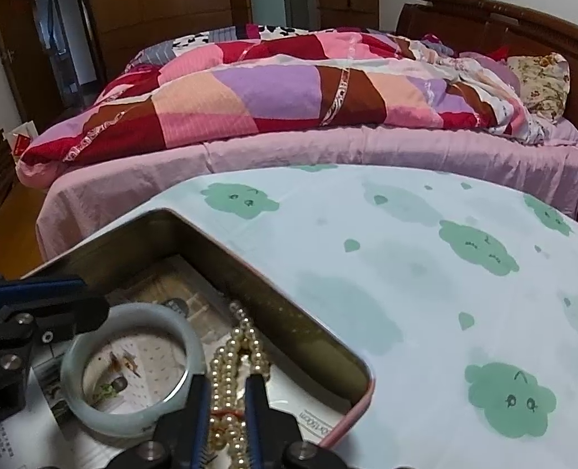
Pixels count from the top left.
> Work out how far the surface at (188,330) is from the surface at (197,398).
About 64 millimeters
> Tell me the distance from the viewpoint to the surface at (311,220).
About 250 millimeters
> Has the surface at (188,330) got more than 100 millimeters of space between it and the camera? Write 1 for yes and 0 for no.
1
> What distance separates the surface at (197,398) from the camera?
About 93 millimeters
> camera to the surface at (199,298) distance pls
About 184 millimeters
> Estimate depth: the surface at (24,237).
About 1256 millimeters
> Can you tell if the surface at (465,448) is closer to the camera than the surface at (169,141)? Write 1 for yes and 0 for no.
1
